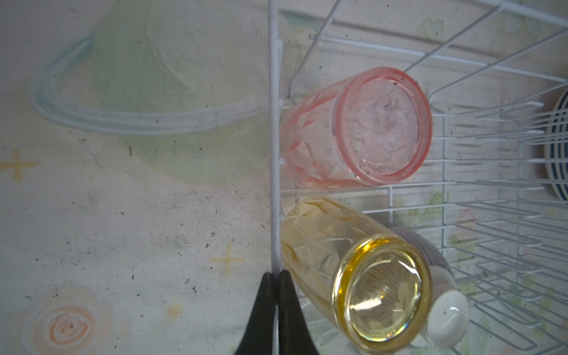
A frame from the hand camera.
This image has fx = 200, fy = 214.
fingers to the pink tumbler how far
82 mm
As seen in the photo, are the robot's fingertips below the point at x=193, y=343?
No
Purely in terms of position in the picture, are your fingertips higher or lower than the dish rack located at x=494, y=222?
Lower
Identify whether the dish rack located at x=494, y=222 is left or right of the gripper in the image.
Right
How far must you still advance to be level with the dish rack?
172 mm
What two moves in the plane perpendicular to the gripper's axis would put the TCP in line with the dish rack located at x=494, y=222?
Right by 333 mm; down by 113 mm
